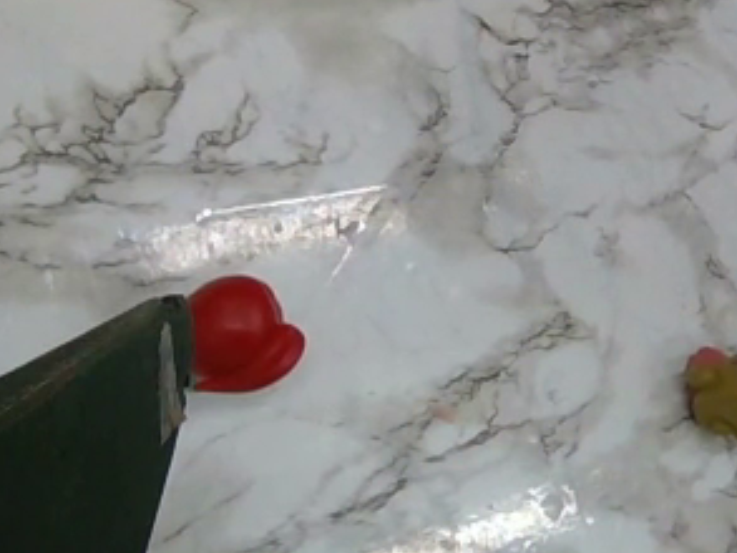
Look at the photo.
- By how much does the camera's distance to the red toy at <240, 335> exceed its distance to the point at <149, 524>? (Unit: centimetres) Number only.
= 15.4
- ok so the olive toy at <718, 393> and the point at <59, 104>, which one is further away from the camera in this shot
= olive toy at <718, 393>
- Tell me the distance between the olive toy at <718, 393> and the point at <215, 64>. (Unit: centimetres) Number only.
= 23.8
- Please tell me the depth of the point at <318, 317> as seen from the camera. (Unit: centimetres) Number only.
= 35.8
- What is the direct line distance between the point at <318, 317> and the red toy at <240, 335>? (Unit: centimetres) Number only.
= 6.5
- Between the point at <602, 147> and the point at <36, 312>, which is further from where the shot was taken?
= point at <602, 147>
